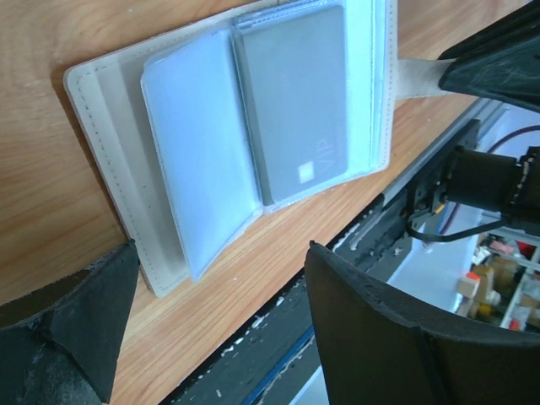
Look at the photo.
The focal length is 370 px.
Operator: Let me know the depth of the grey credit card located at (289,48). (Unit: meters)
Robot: 0.157 meters.
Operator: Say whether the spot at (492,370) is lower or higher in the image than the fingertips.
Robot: Lower.
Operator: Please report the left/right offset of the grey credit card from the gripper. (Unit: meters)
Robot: Right: 0.030 meters.
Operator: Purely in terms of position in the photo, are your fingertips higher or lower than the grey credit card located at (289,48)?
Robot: Lower.
